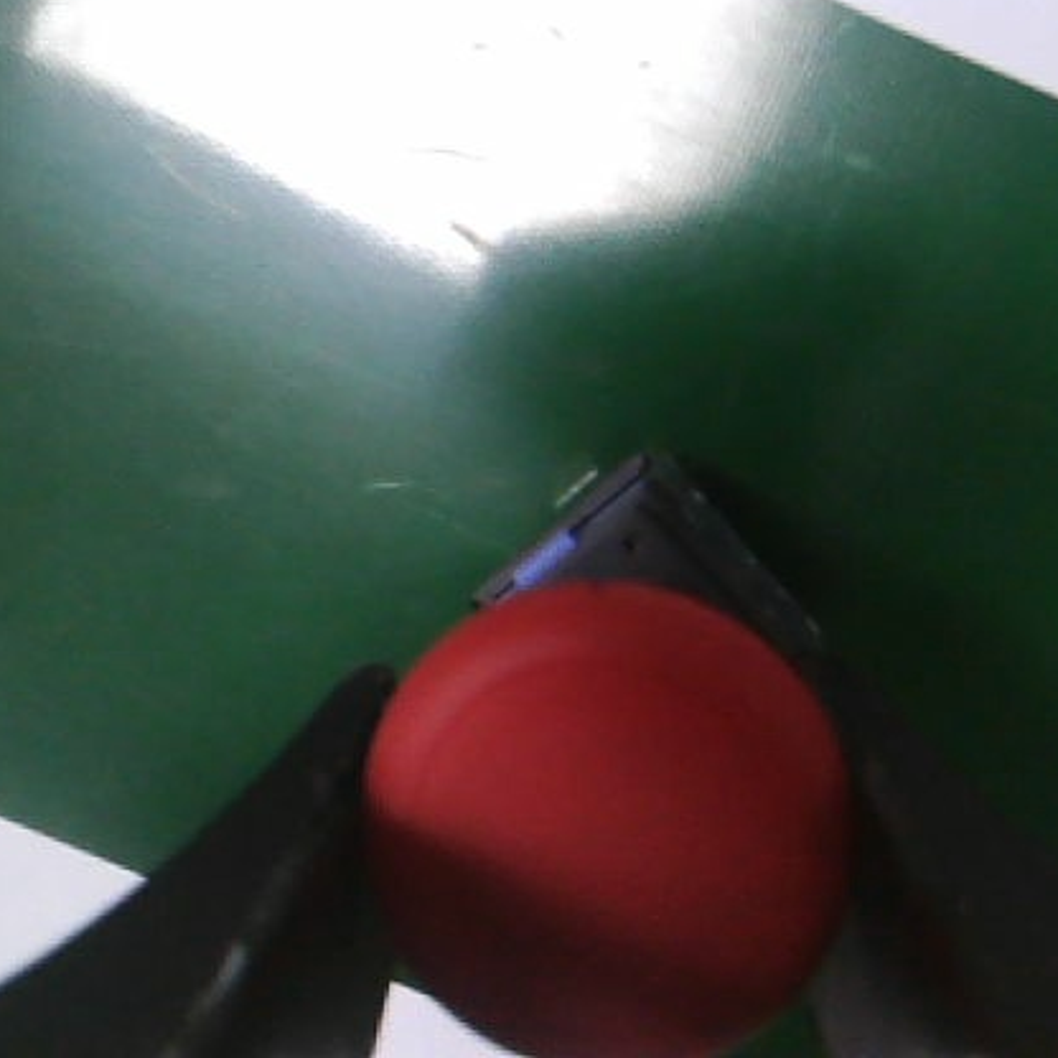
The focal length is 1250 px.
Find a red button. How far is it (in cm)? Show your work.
Pixel: (604, 817)
Edges: (370, 818), (850, 818)
Span in pixels = 850 - 370 = 480 px
Physical span ≈ 3.5 cm
Distance from the camera = focal length * physical span / span in pixels = 1250 * 3.5 / 480 = 9.1 cm
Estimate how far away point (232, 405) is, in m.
0.171
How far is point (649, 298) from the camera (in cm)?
16.8
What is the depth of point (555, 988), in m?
0.087
